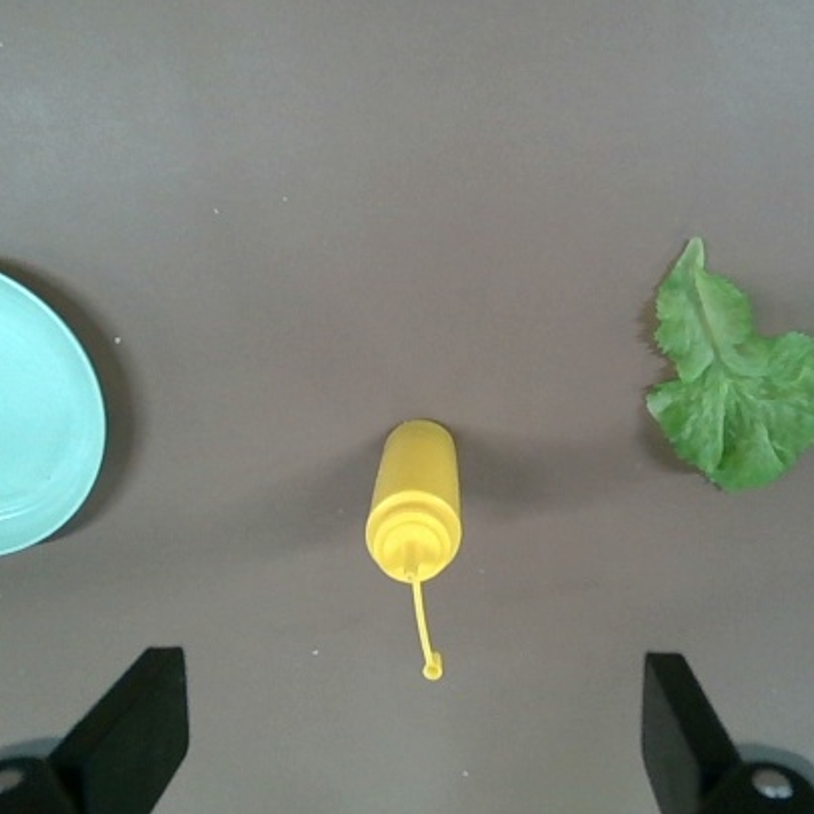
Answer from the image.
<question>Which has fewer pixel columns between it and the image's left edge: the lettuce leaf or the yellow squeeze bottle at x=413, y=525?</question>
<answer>The yellow squeeze bottle.</answer>
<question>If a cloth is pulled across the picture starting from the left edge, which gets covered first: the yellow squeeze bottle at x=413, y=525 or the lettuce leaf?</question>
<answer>The yellow squeeze bottle.</answer>
